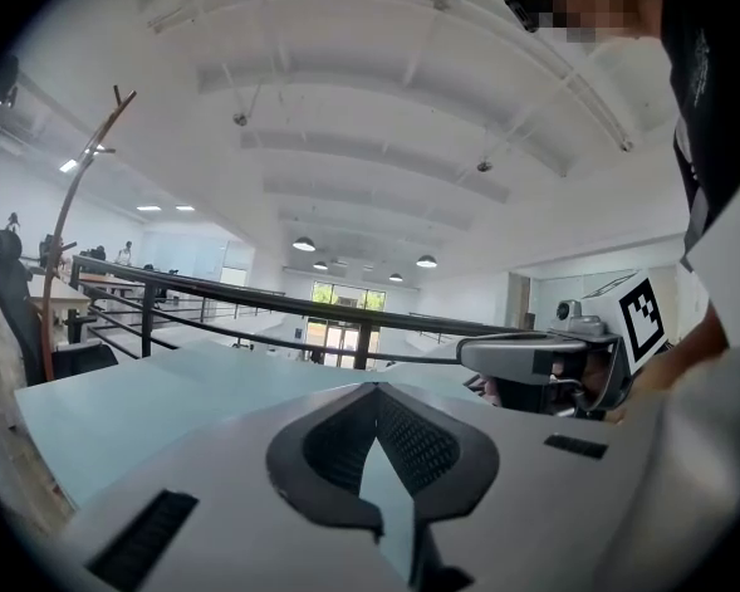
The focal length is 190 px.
camera-to-pixel column 235, row 138 distance	2.56 meters
pixel column 304, row 241 rearward offset from pixel column 469, row 123	2.22 meters
3D dist pixel column 235, row 138 to pixel column 436, row 238	5.64 meters
pixel column 436, row 238 z distance from camera	5.44 meters
